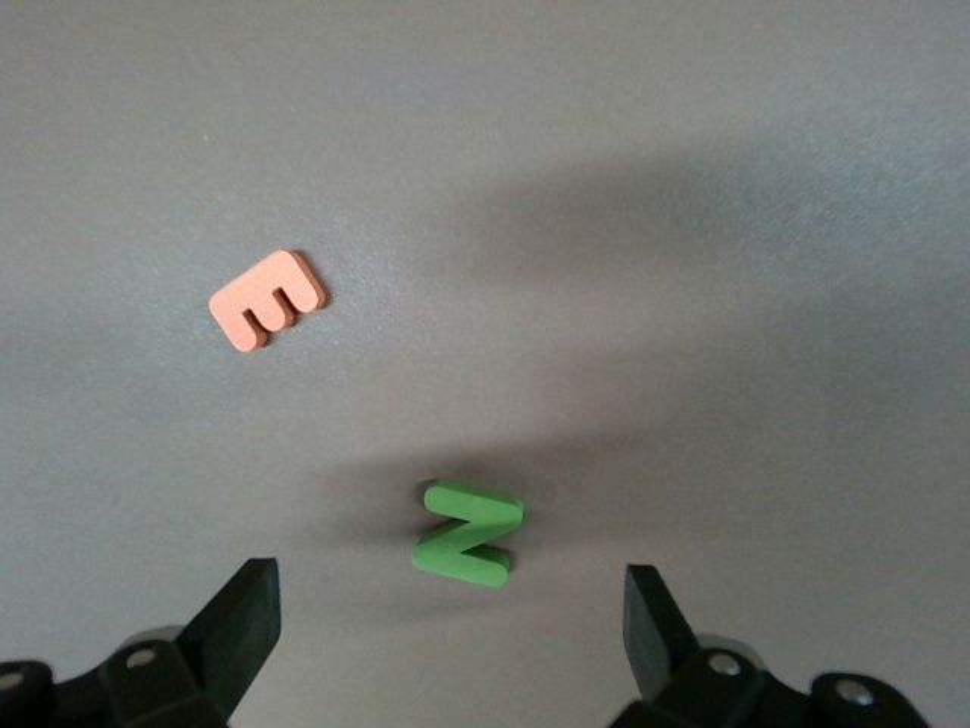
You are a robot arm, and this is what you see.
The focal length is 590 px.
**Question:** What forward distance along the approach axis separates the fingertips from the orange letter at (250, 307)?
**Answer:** 0.022 metres.

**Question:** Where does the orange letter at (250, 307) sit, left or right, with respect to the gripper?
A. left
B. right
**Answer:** A

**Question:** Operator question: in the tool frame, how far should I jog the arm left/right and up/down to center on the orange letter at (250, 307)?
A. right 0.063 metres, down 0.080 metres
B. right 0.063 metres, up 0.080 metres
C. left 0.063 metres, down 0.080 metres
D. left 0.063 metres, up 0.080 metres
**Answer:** D

